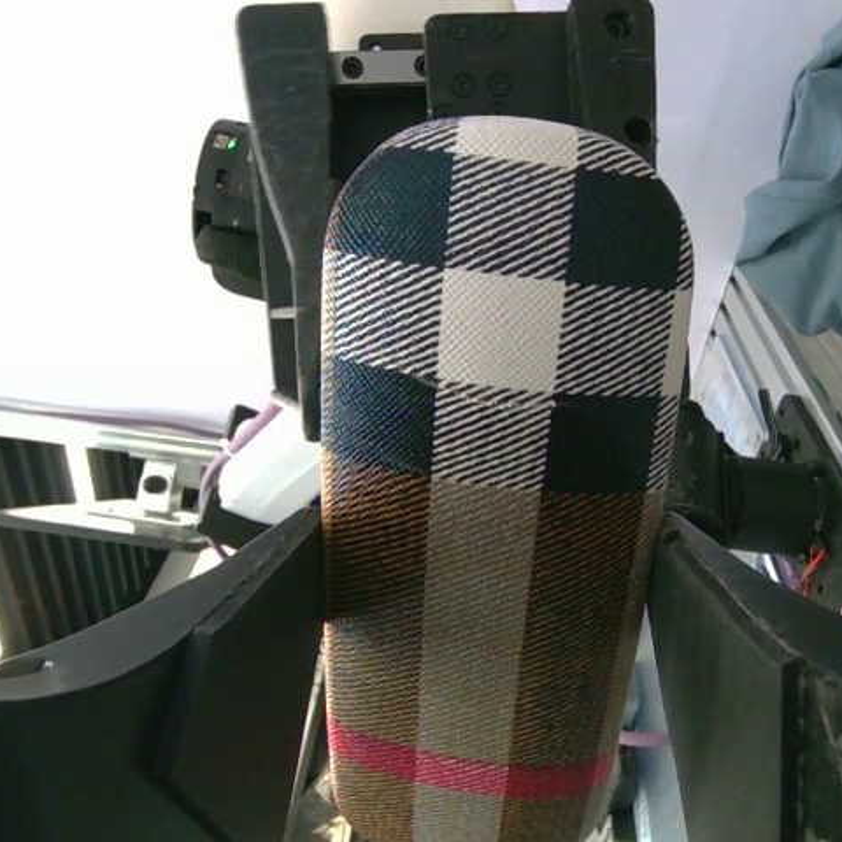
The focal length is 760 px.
**Question:** I want to know the distance between the gripper fingertips and the plaid case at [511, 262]. (in millimetres)
**Answer:** 57

**Question:** Does the TCP fall short of the blue cloth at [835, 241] after 100 mm along its heading? Yes or no?
**Answer:** yes

**Question:** what sideways move puts the gripper in line with the blue cloth? (in millimetres) Use signs: + is right.
**Answer:** 192

